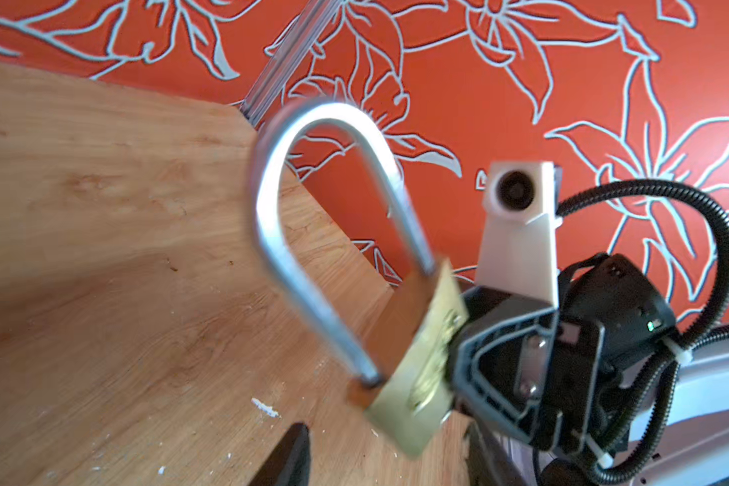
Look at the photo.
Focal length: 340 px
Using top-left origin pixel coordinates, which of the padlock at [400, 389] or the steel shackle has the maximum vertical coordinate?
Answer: the padlock
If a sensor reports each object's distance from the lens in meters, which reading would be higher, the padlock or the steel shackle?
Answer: the padlock
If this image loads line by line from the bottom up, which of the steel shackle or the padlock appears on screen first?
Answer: the padlock
